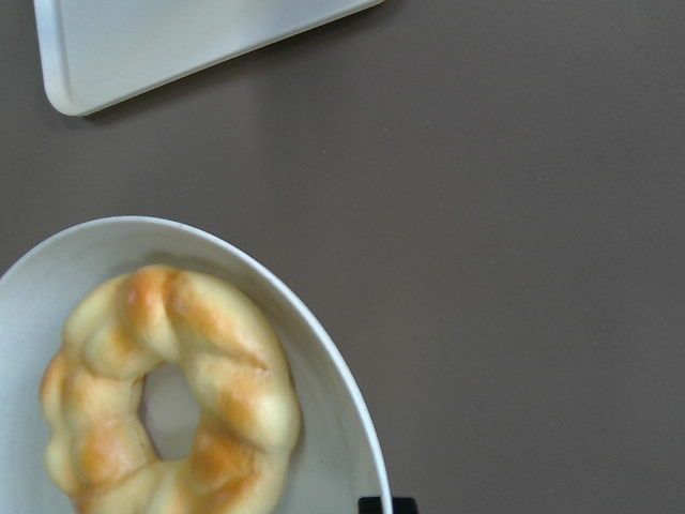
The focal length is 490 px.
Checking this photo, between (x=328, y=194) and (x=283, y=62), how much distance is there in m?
0.093

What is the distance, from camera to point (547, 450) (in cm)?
26.5

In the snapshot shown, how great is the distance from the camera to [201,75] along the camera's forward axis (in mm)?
345

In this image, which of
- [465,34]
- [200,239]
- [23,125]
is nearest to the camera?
[200,239]

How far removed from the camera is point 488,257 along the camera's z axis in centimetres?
27.7

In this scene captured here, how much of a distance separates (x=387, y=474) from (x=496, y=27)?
0.266 m

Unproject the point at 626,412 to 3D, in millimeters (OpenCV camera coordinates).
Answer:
(144, 80, 252)

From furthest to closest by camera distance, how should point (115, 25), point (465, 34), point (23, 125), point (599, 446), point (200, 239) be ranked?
point (23, 125)
point (115, 25)
point (465, 34)
point (599, 446)
point (200, 239)

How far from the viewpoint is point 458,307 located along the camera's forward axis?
282mm

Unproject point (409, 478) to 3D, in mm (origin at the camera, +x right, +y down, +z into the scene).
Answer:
(39, 131, 291)

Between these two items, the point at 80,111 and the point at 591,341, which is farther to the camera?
the point at 80,111

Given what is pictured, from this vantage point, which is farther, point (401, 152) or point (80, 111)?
point (80, 111)

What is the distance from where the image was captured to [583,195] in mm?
259

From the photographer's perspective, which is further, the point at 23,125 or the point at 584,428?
the point at 23,125

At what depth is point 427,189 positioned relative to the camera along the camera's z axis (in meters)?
0.289

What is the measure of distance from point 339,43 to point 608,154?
0.555 ft

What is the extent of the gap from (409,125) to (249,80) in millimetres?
116

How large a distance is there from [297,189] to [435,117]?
0.096m

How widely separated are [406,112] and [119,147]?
0.220 metres

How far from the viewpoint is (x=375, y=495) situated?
0.539 ft

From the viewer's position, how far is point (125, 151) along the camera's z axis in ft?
1.212

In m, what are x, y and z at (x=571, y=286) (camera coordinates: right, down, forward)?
(0.120, 0.016, 0.262)

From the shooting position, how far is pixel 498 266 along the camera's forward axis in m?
0.275
